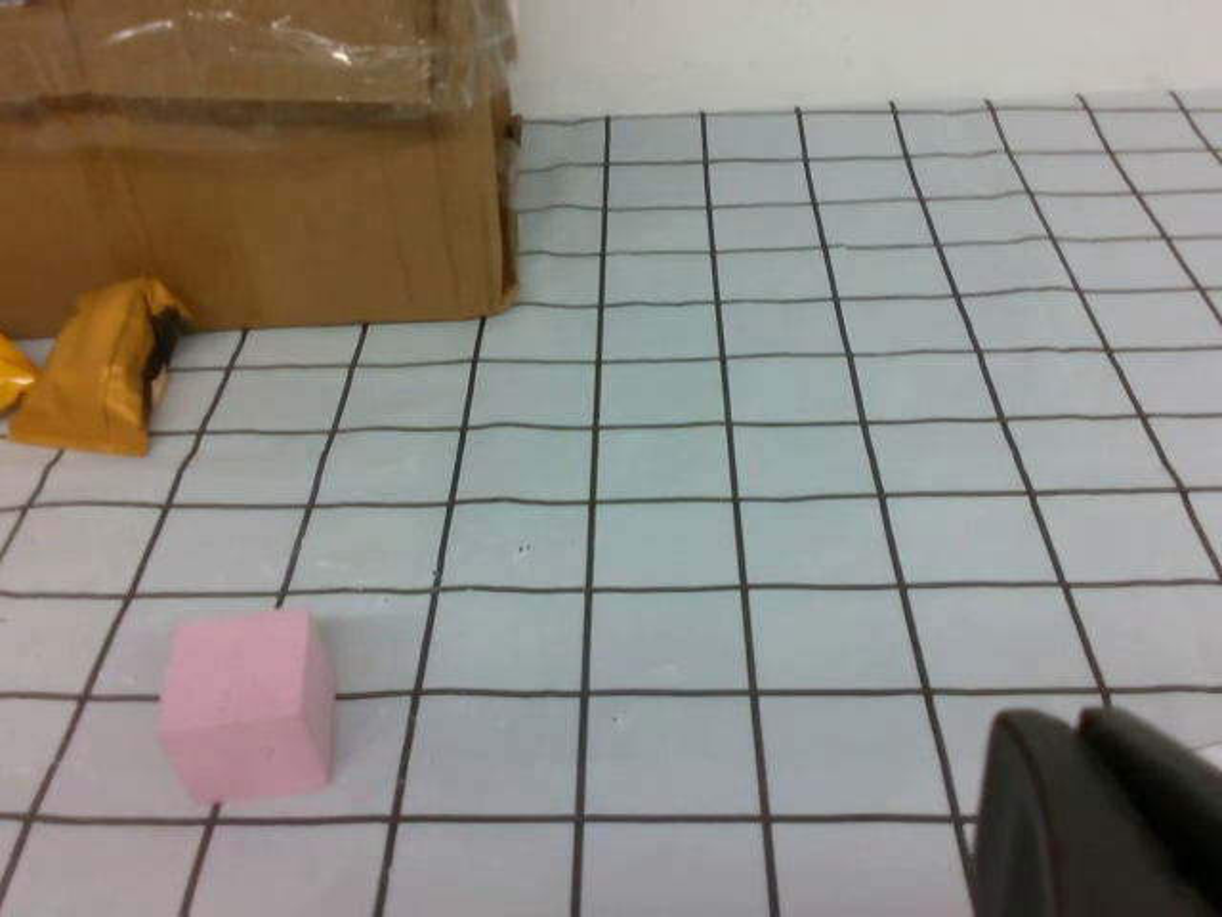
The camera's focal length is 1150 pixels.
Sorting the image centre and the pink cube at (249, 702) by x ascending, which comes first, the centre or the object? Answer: the object
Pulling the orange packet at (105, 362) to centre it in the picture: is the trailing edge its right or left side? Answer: left
